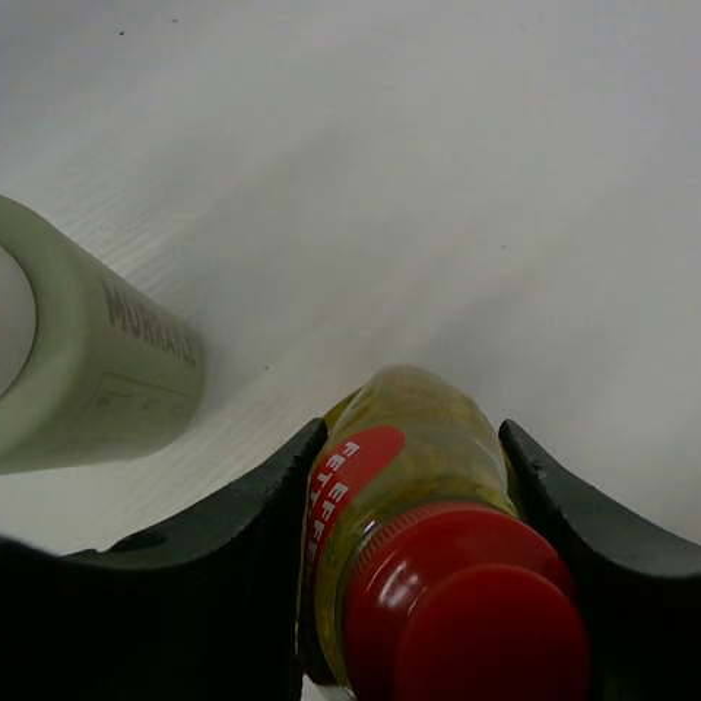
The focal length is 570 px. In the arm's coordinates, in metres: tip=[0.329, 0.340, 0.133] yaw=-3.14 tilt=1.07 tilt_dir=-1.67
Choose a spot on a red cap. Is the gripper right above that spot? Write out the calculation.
Red cap: at (460, 598)
Spot straight below the gripper: (414, 433)
Offset right in the picture ~ -0.007 m (measured in the arm's xy plane; from this camera angle, the point appears right of the landing spot)
Offset up in the picture ~ -0.024 m
Picture right, in the arm's axes = (cos(yaw), sin(yaw)) = (cos(-3.14), sin(-3.14)) = (-1.000, -0.002)
Picture up, in the arm's axes = (-sin(yaw), cos(yaw)) = (0.002, -1.000)
Move = offset right * picture right + offset up * picture up = -0.007 * (-1.000, -0.002) + (-0.024) * (0.002, -1.000) = (0.007, 0.024) m
Target = tip + move = (0.329, 0.340) + (0.007, 0.024) = (0.336, 0.364) m
Length of the move = sqrt(0.007**2 + 0.024**2) = 0.025 m
Lined up (within 0.02 m)? 0.025 >= 0.02, so no
